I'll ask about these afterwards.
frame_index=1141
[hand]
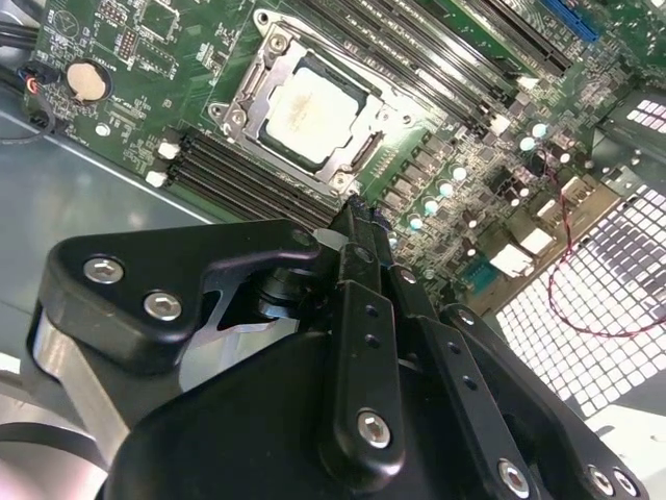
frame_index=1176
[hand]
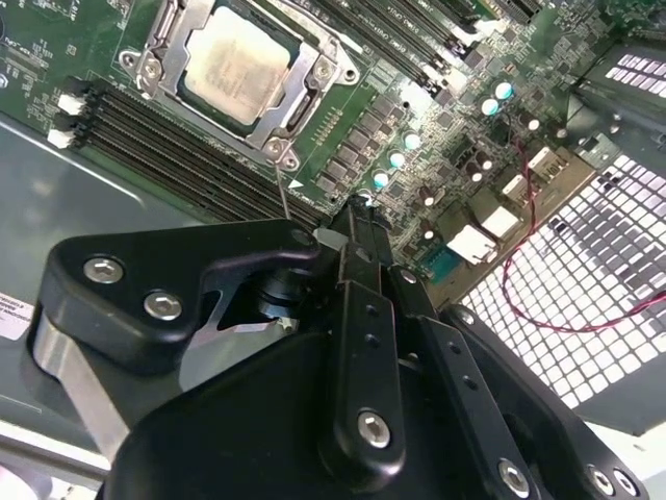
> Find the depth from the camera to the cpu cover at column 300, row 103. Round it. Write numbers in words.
eight inches
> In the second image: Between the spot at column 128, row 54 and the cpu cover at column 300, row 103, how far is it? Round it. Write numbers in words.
three inches
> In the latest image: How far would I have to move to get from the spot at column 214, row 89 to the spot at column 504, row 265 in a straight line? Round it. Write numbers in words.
seven inches
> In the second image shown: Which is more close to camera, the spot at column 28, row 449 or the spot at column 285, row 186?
the spot at column 28, row 449
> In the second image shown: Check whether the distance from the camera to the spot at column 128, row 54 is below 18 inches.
yes
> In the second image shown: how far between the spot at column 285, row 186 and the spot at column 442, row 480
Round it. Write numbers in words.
seven inches
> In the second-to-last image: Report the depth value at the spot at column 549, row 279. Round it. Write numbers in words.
nine inches
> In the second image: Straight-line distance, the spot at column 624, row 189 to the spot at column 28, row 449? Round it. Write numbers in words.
nine inches
